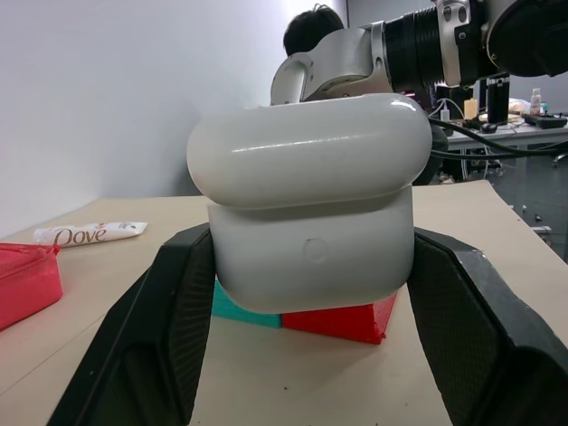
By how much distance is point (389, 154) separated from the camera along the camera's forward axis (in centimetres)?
7.4

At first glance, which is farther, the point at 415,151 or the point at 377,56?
the point at 377,56

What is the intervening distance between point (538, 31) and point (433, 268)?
0.22 meters

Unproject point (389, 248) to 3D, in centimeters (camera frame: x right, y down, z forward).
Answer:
(2.4, 0.8, 8.3)

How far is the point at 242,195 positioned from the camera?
0.255 feet

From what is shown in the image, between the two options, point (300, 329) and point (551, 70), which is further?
point (300, 329)

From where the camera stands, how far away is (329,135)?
0.07 m

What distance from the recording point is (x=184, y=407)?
0.223 feet

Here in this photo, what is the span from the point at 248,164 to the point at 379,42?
0.768 feet

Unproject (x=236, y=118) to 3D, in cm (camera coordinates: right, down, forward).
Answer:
(-1.1, -2.1, 8.0)

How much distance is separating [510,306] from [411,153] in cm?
3.4

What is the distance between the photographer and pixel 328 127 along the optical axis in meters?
0.07

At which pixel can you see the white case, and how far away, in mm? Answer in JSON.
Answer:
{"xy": [309, 212], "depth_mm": 82}

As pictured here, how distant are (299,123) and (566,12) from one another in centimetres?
22.4

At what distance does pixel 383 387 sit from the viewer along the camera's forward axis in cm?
21.9

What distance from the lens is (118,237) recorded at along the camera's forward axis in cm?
57.3

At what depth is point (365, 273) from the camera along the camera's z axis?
0.08 metres

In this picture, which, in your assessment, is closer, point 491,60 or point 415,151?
point 415,151
